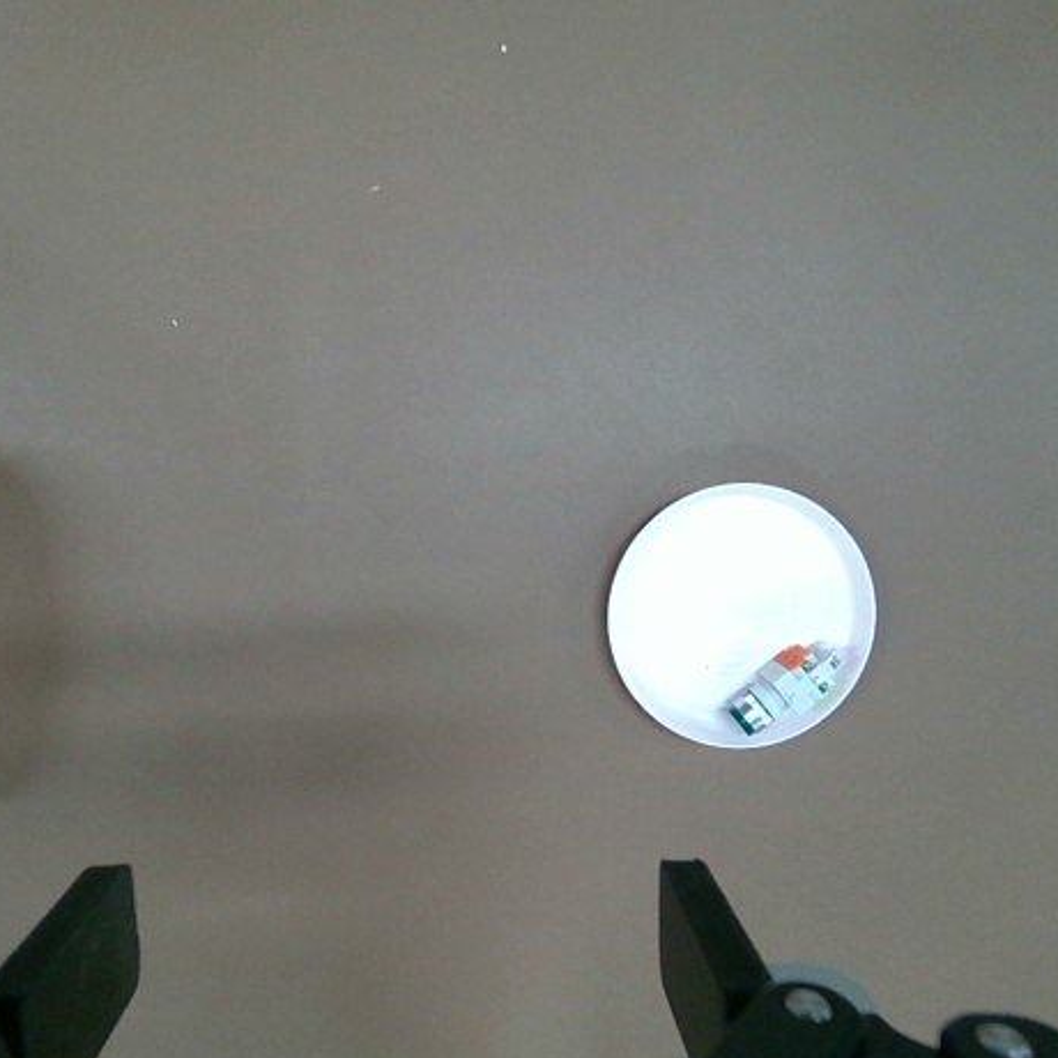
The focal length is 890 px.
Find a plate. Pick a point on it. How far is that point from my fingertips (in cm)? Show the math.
Where the fingertips would meet: pixel (397, 879), depth ≈ 16.4 cm
Plate: pixel (744, 573), depth ≈ 62.5 cm
Ahead = object depth − fingertip depth = 62.5 − 16.4 = 46.1 cm
Right of the fingertips ≈ 21.3 cm
Down from the fingertips ≈ -4.7 cm
Straight-line distance = √(ahead² + right² + down²) = √(46.1² + 21.3² + (-4.7)²) = 51.0 cm
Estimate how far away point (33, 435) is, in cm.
62.8
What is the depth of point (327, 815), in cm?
64.6
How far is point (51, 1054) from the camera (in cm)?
11.8
